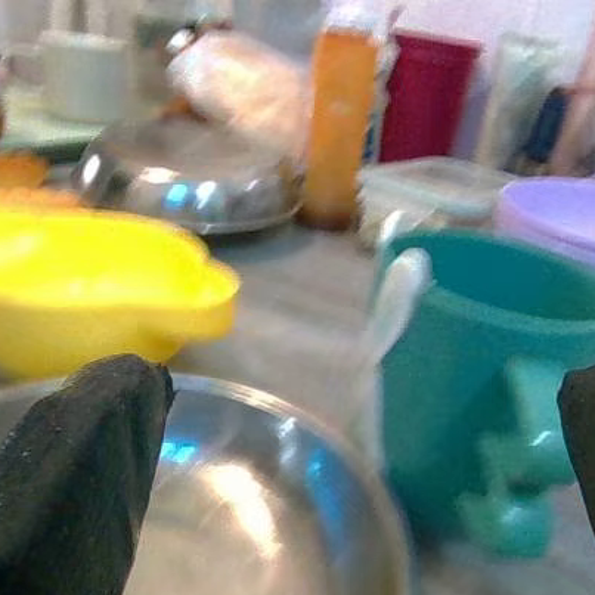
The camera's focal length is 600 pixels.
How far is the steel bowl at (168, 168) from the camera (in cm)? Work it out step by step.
True size ≈ 16.0 cm
Edges: (87, 147), (298, 202)
Apparent size = √((298 − 87)² + (202 − 147)²) = 218 px
Depth = focal length × true size ÷ apparent size = 600 × 16.0 ÷ 218 = 44.0 cm
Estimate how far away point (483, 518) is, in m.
0.168
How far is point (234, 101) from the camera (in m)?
0.522
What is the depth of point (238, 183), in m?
0.420
